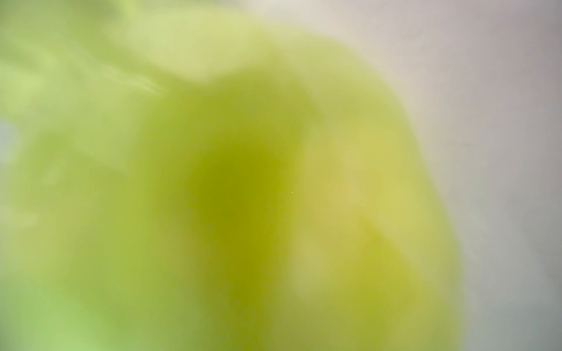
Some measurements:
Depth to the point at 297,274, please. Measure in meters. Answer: 0.057
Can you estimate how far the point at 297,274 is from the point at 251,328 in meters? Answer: 0.018
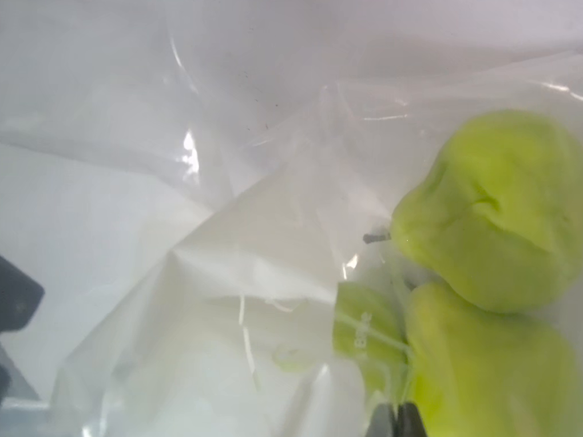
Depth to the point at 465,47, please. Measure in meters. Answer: 0.177
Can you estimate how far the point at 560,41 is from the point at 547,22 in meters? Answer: 0.011
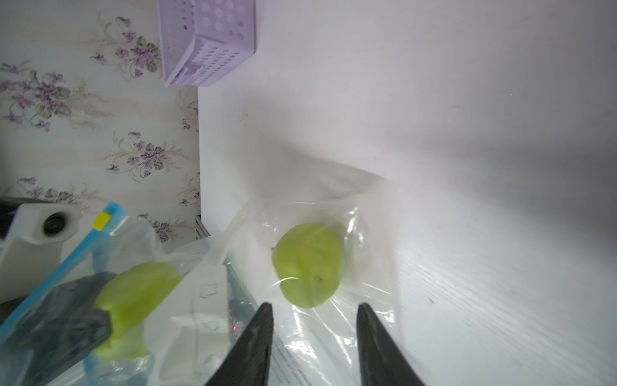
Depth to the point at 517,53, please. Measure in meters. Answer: 0.110
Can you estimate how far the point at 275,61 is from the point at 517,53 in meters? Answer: 0.241
